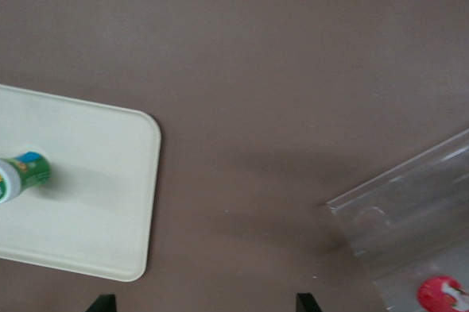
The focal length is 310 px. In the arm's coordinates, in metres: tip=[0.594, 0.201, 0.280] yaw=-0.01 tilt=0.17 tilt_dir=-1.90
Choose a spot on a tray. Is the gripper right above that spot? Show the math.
Tray: at (83, 222)
Where the gripper would land: (231, 169)
Error right in the picture ≈ -0.226 m
Error up in the picture ≈ -0.078 m
Picture right, in the arm's axes = (cos(yaw), sin(yaw)) = (cos(-0.01), sin(-0.01)) = (1.000, -0.010)
Picture up, in the arm's axes = (-sin(yaw), cos(yaw)) = (0.010, 1.000)
Move = error right × picture right + error up × picture up = -0.226 × (1.000, -0.010) + (-0.078) × (0.010, 1.000) = (-0.227, -0.076) m
Goal = tip + move = (0.594, 0.201) + (-0.227, -0.076) = (0.367, 0.125) m
Length of the move = √((-0.227)² + (-0.076)²) = 0.239 m
Lined up (within 0.02 m)? 0.239 ≥ 0.02, so no
